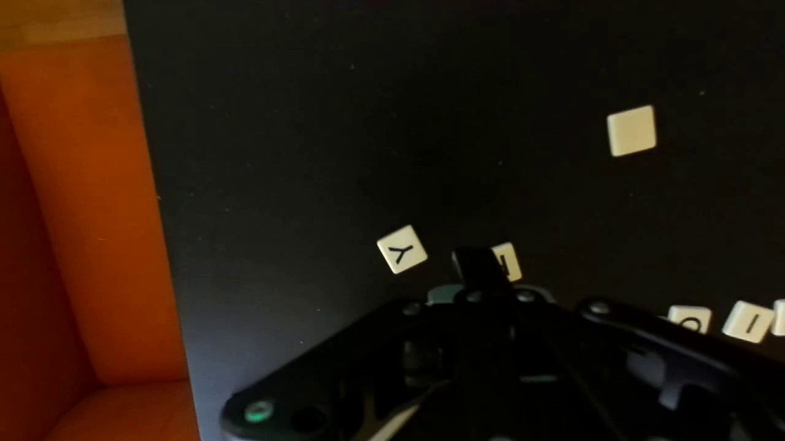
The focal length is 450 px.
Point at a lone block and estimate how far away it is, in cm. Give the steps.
Location: (631, 130)
Opposite edges: (608, 136), (655, 126)
Size in pixels = √((655 - 608)² + (136 - 126)²) = 48 px
Real size ≈ 2.1 cm
Distance from the camera = focal length × real size / size in pixels = 450 × 2.1 / 48 = 19.7 cm
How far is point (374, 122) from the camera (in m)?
0.20
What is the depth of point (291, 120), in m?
0.21
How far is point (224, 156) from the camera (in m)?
0.21
